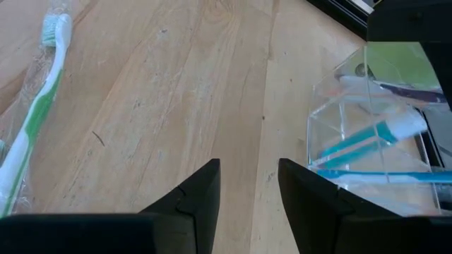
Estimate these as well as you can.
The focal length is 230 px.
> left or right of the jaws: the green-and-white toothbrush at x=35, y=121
left
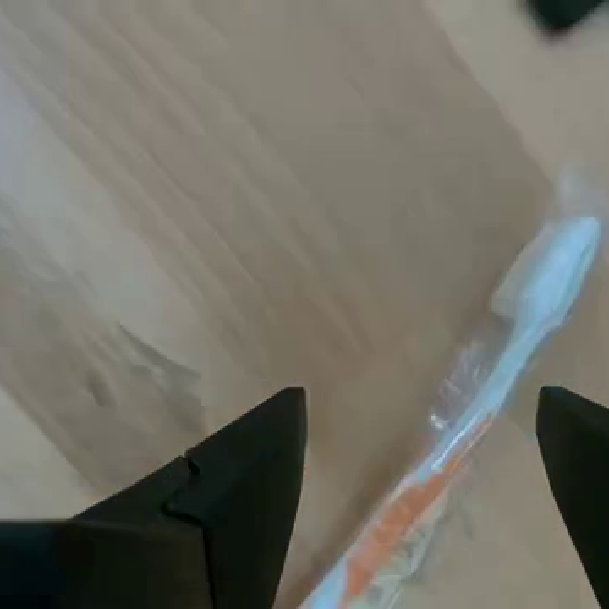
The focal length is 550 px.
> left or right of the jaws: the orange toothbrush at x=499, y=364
right
